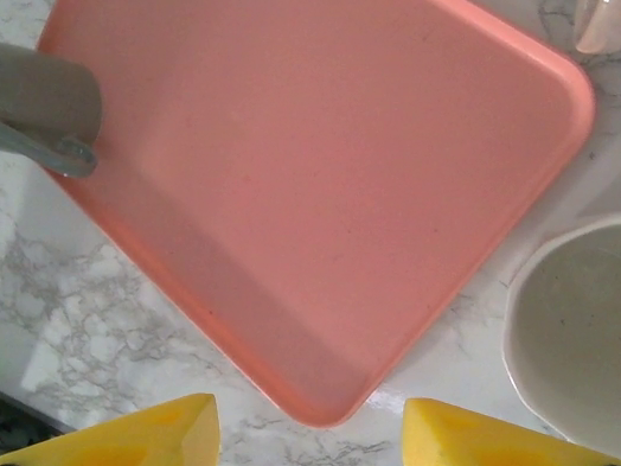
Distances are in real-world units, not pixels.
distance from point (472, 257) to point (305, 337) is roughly 12.0 centimeters
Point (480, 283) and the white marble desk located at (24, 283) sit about 39.4 centimeters from each other.
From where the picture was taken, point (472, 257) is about 27.0 centimeters away.
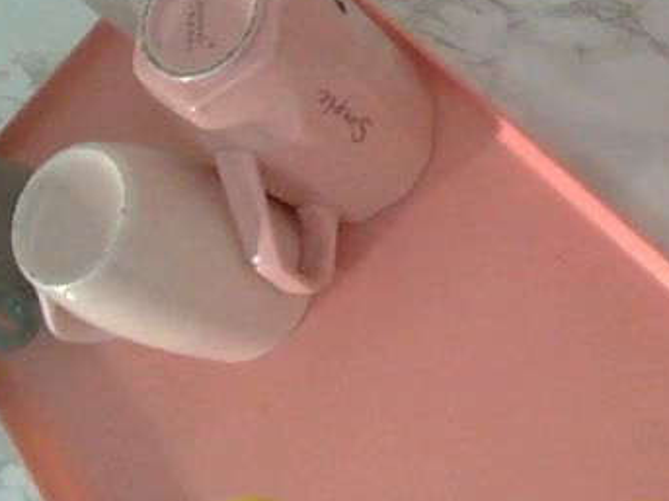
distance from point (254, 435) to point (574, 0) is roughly 23.6 centimeters
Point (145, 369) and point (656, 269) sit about 23.7 centimeters from each other.
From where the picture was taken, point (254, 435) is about 34.2 centimeters away.
